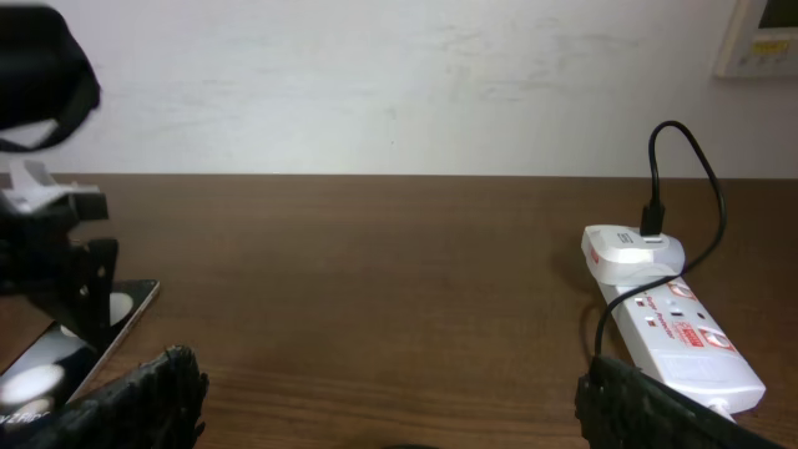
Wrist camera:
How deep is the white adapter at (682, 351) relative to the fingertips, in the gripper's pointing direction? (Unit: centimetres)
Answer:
Approx. 14.3 cm.
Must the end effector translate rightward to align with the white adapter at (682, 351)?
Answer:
Yes.
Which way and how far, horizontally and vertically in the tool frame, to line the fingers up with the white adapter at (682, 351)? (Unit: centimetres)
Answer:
Right by 19.6 cm, down by 12.2 cm.
